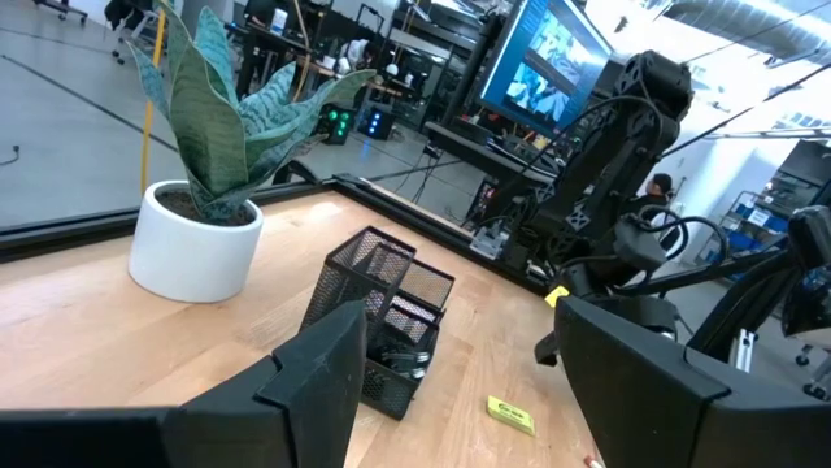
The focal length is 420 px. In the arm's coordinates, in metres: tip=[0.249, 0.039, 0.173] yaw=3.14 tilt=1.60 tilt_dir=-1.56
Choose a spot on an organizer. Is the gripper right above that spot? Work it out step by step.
Organizer: pixel (377, 319)
Where the gripper would land: below the image
Gap right in the image ≈ 0.004 m
Gap up in the image ≈ 0.187 m
Image right, in the arm's axes = (cos(yaw), sin(yaw)) = (cos(3.14), sin(3.14)) = (-1.000, 0.002)
Image up, in the arm's axes = (-sin(yaw), cos(yaw)) = (-0.002, -1.000)
Move = gap right · image right + gap up · image up = 0.004 · (-1.000, 0.002) + 0.187 · (-0.002, -1.000) = (-0.004, -0.187) m
New position = tip + move = (0.249, 0.039) + (-0.004, -0.187) = (0.245, -0.148) m
Distance to move = √((-0.004)² + (-0.187)²) = 0.187 m
Lined up (within 0.02 m)? 0.187 ≥ 0.02, so no
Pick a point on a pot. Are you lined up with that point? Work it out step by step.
Pot: pixel (196, 241)
Where the gripper would land: below the image
Gap right in the image ≈ -0.153 m
Gap up in the image ≈ 0.223 m
Image right, in the arm's axes = (cos(yaw), sin(yaw)) = (cos(3.14), sin(3.14)) = (-1.000, 0.002)
Image up, in the arm's axes = (-sin(yaw), cos(yaw)) = (-0.002, -1.000)
Move = gap right · image right + gap up · image up = -0.153 · (-1.000, 0.002) + 0.223 · (-0.002, -1.000) = (0.153, -0.223) m
New position = tip + move = (0.249, 0.039) + (0.153, -0.223) = (0.402, -0.184) m
Distance to move = √(0.153² + (-0.223)²) = 0.270 m
Lined up (within 0.02 m)? 0.270 ≥ 0.02, so no
